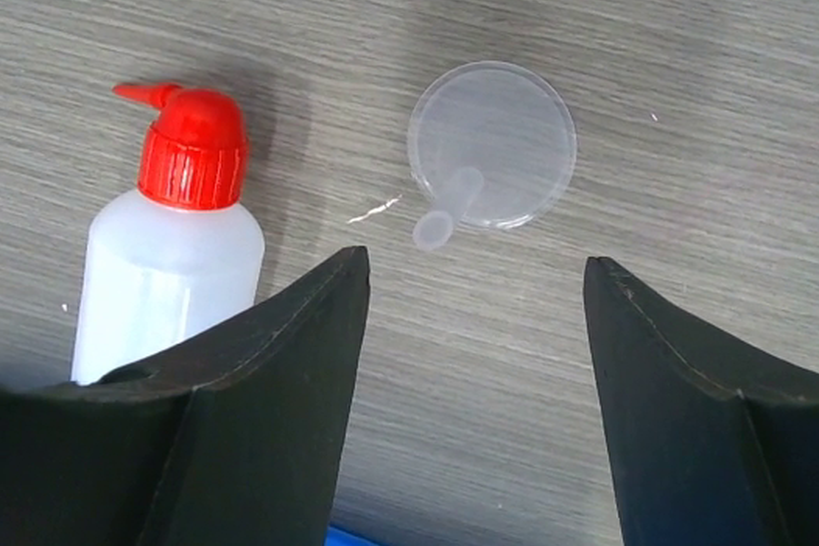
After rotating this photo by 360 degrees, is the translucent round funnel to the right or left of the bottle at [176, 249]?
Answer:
right
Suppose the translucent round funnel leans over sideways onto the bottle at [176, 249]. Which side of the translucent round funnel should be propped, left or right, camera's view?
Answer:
left
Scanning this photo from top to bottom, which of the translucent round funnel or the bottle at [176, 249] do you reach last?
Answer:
the bottle
